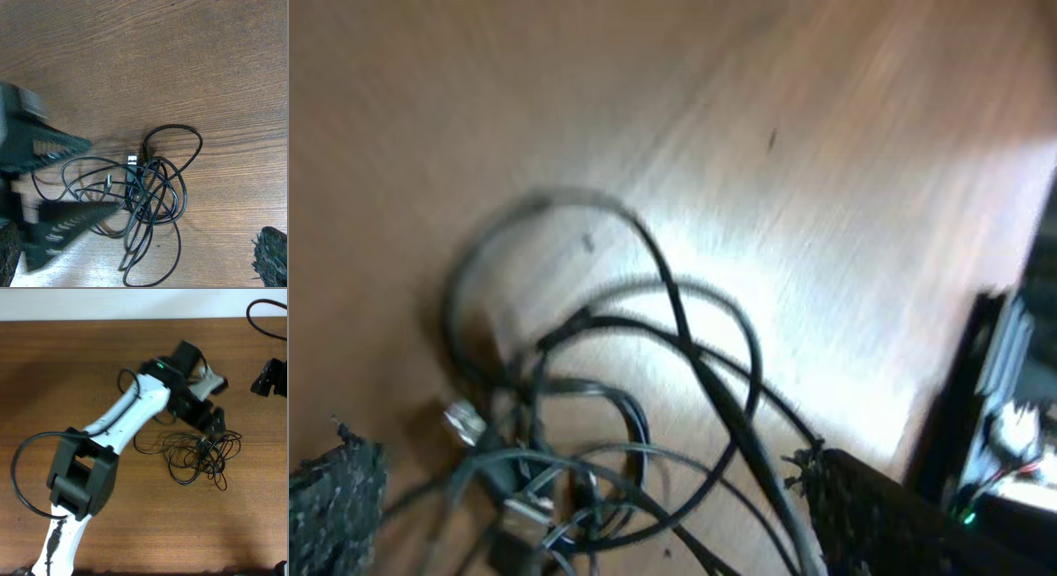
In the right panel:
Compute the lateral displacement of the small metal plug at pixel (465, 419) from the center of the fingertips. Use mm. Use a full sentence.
The horizontal offset in the image from the tool tip to the small metal plug at pixel (465, 419) is 50 millimeters left.
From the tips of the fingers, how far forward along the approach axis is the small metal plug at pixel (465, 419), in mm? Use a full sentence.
Looking down the gripper's axis, the fingertips are behind the small metal plug at pixel (465, 419) by 75 millimeters.
